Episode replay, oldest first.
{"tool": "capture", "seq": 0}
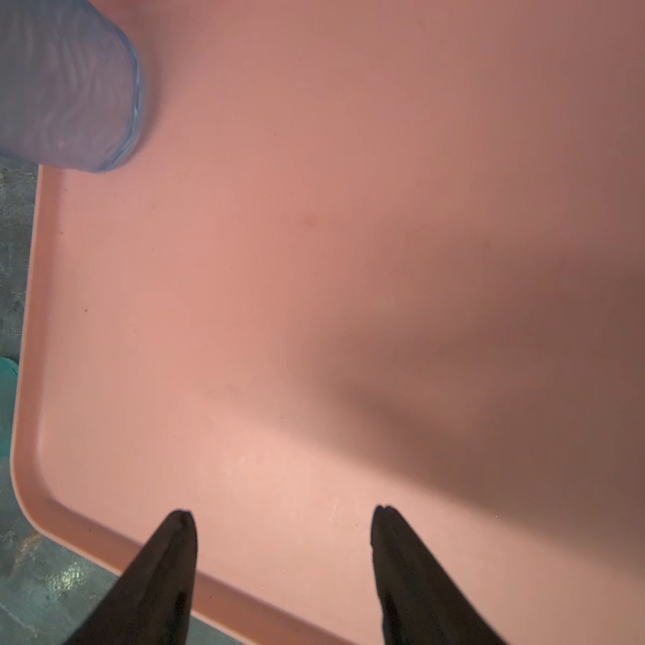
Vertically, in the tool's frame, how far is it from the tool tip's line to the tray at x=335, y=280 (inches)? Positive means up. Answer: +1.4
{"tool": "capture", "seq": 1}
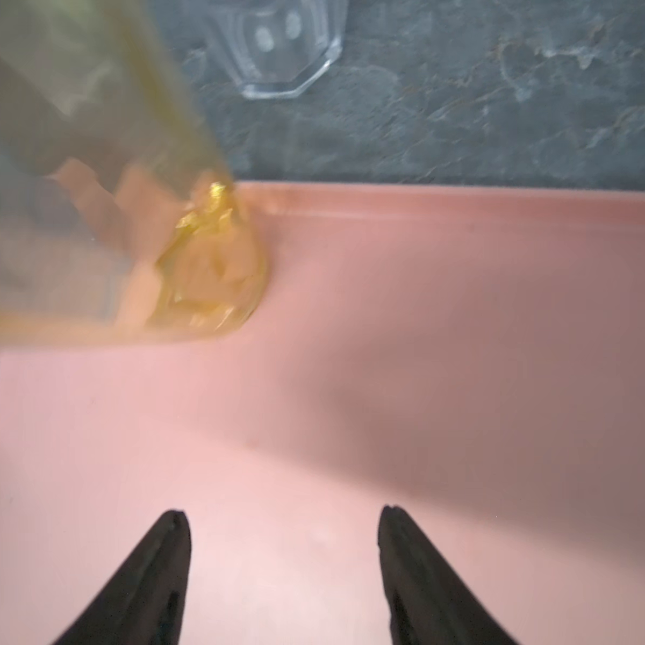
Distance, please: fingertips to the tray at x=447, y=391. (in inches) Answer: 3.3
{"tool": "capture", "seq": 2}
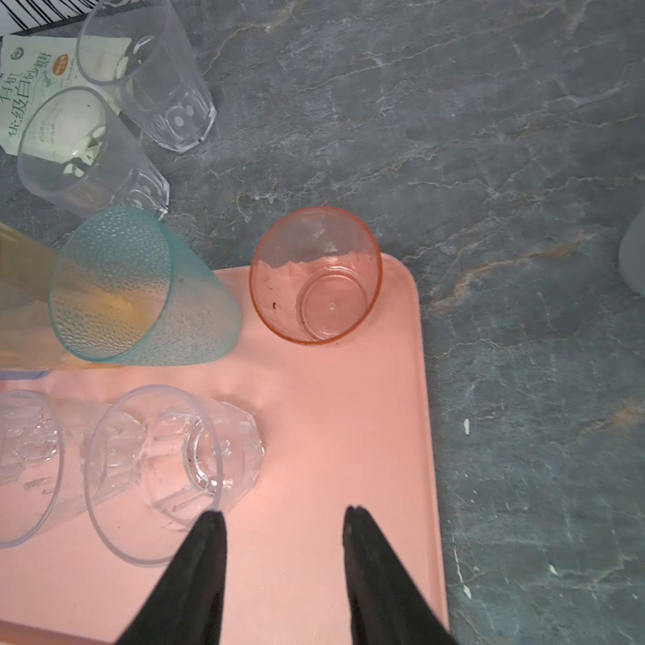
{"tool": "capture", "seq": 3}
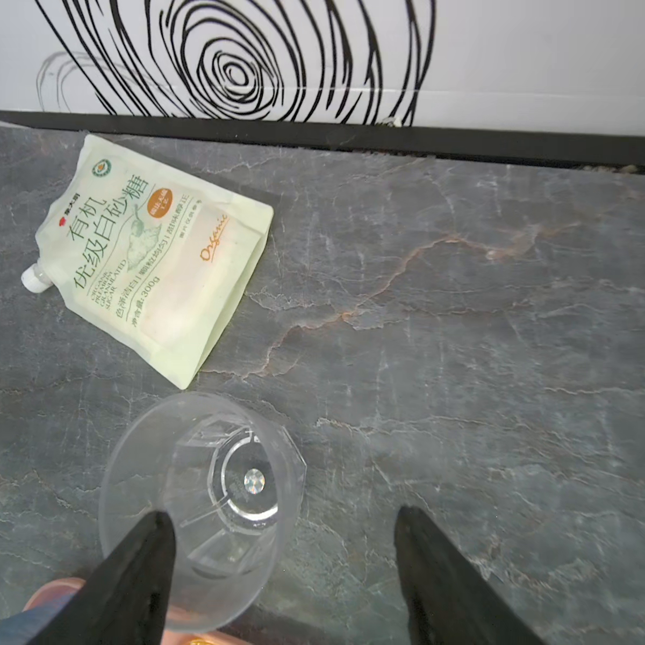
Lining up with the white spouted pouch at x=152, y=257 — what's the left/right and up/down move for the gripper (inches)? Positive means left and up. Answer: [+3.8, +0.1]
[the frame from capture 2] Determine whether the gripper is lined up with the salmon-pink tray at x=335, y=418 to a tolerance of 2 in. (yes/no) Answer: No
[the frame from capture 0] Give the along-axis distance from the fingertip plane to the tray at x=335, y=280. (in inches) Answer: 3.0
